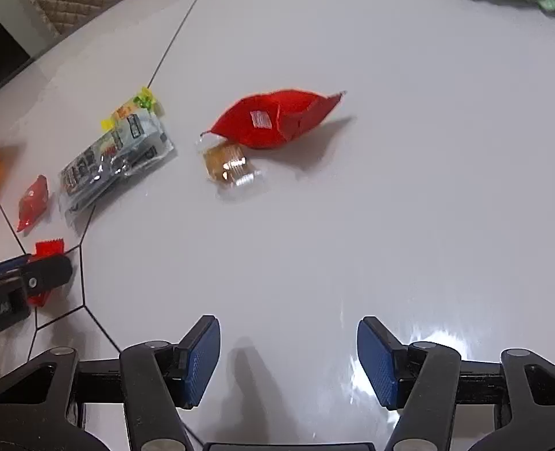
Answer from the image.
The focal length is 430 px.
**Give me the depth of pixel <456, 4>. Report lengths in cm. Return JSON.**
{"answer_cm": 24.8}

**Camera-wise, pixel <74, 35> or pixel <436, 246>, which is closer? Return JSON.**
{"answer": "pixel <436, 246>"}

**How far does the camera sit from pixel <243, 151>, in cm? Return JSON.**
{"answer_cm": 24.4}

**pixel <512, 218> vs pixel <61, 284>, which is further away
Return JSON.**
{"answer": "pixel <61, 284>"}

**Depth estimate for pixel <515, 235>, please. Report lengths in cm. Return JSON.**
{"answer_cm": 16.7}

